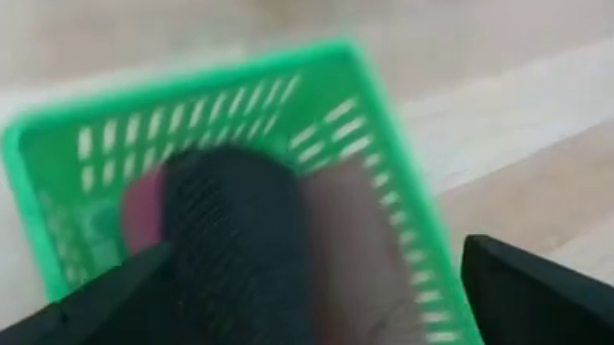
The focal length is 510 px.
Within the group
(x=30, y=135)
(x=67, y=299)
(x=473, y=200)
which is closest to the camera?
(x=67, y=299)

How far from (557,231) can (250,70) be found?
197 millimetres

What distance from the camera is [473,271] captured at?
10.5 cm

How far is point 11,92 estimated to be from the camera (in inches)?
7.01

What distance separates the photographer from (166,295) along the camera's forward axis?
9.2 centimetres

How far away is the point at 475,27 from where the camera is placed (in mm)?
285

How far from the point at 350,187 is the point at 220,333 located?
0.230ft

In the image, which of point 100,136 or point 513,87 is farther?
point 513,87

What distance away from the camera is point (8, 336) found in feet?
0.207

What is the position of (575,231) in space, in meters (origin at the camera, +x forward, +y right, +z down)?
(0.275, 0.140, 0.031)

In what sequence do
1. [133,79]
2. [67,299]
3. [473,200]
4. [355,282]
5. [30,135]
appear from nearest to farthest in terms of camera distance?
[67,299] < [30,135] < [355,282] < [133,79] < [473,200]

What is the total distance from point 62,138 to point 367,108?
0.310ft

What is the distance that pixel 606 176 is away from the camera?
29.7cm

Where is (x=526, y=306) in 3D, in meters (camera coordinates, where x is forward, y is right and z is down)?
(0.087, 0.036, 0.022)

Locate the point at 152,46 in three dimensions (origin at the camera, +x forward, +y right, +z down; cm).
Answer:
(20.5, -6.3, -5.1)

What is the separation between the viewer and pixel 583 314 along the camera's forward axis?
0.241ft

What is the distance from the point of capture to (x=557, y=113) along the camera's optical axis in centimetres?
29.4

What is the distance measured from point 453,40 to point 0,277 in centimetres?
23.6

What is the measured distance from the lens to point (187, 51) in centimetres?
21.1

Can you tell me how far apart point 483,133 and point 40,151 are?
0.210 metres

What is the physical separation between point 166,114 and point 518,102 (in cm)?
20.7

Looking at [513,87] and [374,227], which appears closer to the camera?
[374,227]
